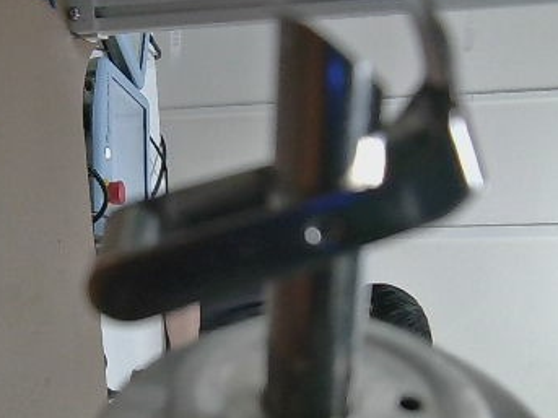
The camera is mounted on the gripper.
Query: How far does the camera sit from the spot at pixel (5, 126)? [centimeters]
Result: 48.5 centimeters.
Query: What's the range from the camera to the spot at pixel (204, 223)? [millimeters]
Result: 141 millimeters.
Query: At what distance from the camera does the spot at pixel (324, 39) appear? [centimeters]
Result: 12.2 centimeters.
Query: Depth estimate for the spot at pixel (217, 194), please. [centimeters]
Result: 14.5 centimeters.
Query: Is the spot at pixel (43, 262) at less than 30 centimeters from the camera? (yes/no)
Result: No.
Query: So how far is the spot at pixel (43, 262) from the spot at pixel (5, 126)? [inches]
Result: 4.2 inches.
